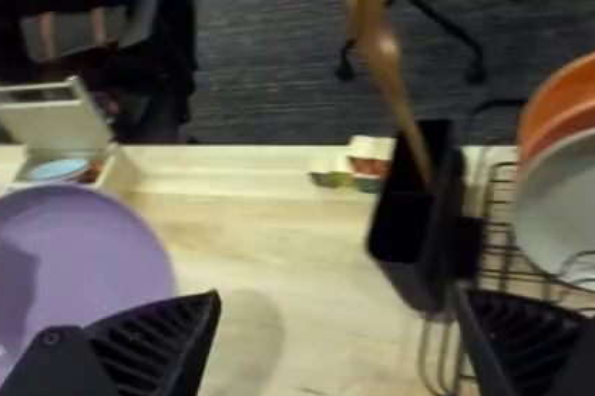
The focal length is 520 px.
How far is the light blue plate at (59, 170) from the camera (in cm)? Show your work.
Physical size: about 8.8 cm
Opposite edges: (28, 173), (87, 166)
Size in pixels = sqrt((87 - 28)^2 + (173 - 166)^2) = 59 px
Distance from the camera = focal length * physical size / size in pixels = 520 * 8.8 / 59 = 77.6 cm
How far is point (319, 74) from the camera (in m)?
2.155
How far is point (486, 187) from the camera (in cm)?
57.8
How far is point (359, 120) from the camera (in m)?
1.942
